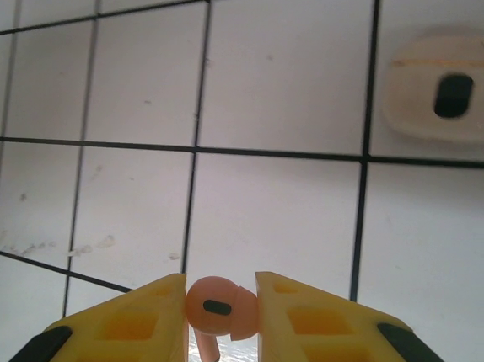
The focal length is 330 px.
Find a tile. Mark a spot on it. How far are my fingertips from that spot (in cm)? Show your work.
Where the fingertips would meet: pixel (221, 292), depth ~ 9.3 cm
Tile: pixel (282, 66), depth ~ 19.3 cm
Ahead = object depth - fingertip depth = 19.3 - 9.3 = 10.0 cm
Right of the fingertips ~ 3.8 cm
Down from the fingertips ~ -9.4 cm
Distance = sqrt(ahead**2 + right**2 + down**2) = sqrt(10.0**2 + 3.8**2 + (-9.4)**2) = 14.2 cm
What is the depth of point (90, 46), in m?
0.260
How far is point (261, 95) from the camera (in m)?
0.197
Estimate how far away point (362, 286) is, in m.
0.167
